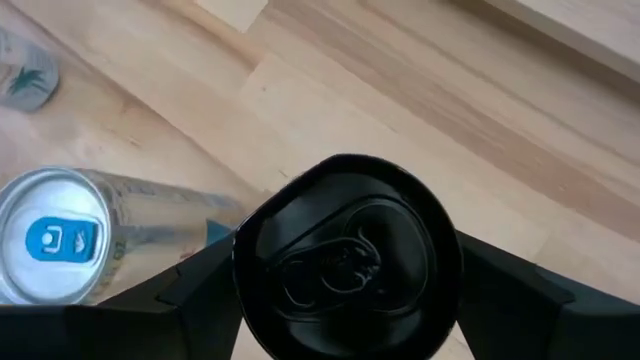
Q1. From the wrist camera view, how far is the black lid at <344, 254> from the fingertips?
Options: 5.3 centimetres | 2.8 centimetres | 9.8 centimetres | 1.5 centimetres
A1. 2.8 centimetres

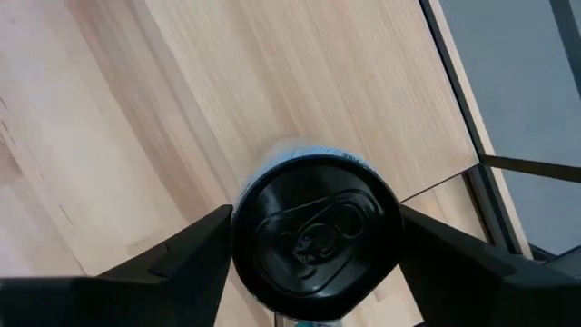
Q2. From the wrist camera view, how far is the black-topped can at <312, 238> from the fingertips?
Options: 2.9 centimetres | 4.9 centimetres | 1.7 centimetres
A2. 1.7 centimetres

